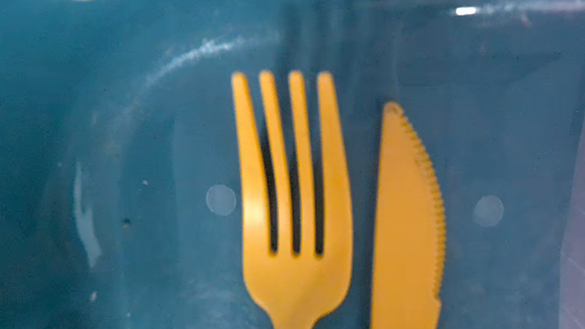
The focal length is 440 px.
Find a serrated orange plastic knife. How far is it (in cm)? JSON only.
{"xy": [406, 256], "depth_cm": 8.7}
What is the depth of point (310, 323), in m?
0.09
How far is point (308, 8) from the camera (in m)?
0.08
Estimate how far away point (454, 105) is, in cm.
8.2
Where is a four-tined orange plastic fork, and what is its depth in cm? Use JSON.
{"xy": [297, 279], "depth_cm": 8.8}
